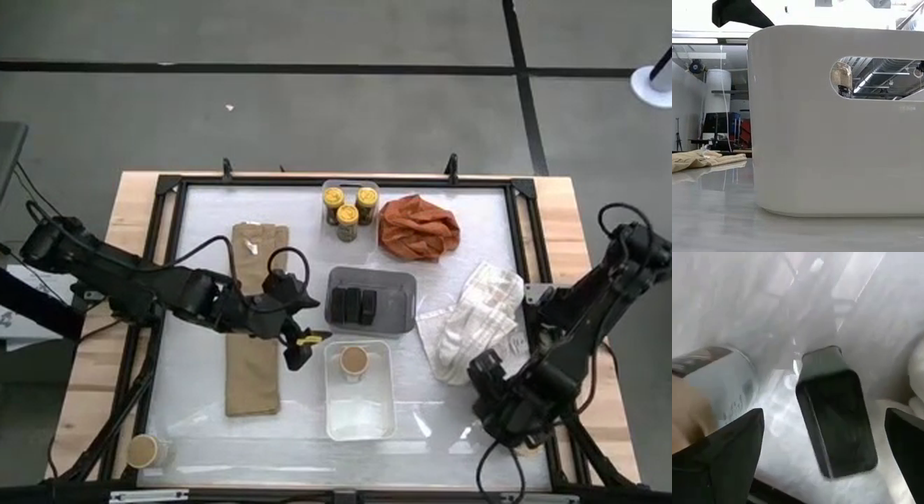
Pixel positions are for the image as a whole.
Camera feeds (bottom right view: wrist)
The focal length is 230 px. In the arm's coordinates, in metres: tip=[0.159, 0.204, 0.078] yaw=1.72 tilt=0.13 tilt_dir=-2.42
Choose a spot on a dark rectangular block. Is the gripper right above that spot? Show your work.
Dark rectangular block: at (836, 420)
Spot straight below the gripper: (827, 416)
Gap right in the picture ≈ 0.005 m
Gap up in the picture ≈ -0.002 m
Picture right, in the arm's axes = (cos(yaw), sin(yaw)) = (cos(1.72), sin(1.72)) = (-0.149, 0.989)
Picture up, in the arm's axes = (-sin(yaw), cos(yaw)) = (-0.989, -0.149)
Move = gap right × picture right + gap up × picture up = 0.005 × (-0.149, 0.989) + (-0.002) × (-0.989, -0.149) = (0.001, 0.005) m
Goal = tip + move = (0.159, 0.204) + (0.001, 0.005) = (0.160, 0.209) m
Length of the move = √(0.001² + 0.005²) = 0.005 m
Lined up (within 0.02 m)? 0.005 < 0.02, so yes
